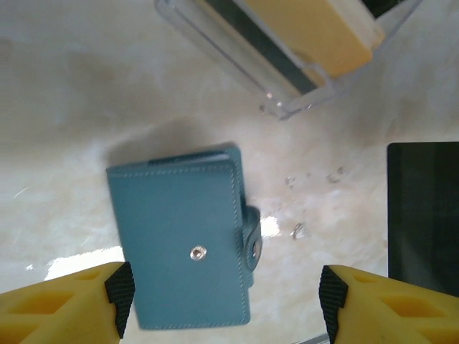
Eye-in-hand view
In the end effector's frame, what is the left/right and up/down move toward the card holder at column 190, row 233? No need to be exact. Left by 20 millimeters, down by 27 millimeters.
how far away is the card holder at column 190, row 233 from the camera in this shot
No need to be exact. 157 millimeters.
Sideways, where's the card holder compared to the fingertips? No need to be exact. Left by 20 millimeters.
